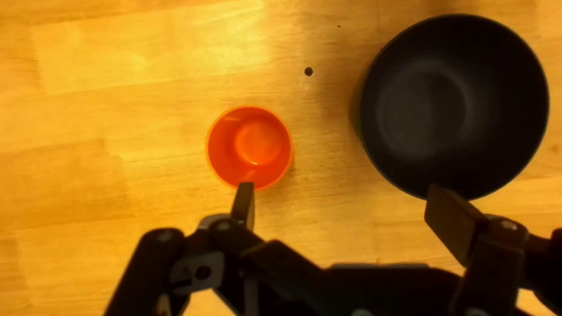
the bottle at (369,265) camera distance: can't see any bottle
more distant: point (203,233) or point (442,188): point (442,188)
estimated depth of the round black bowl at (454,107): 14 in
point (34,53)-point (497,226) closer to camera: point (497,226)
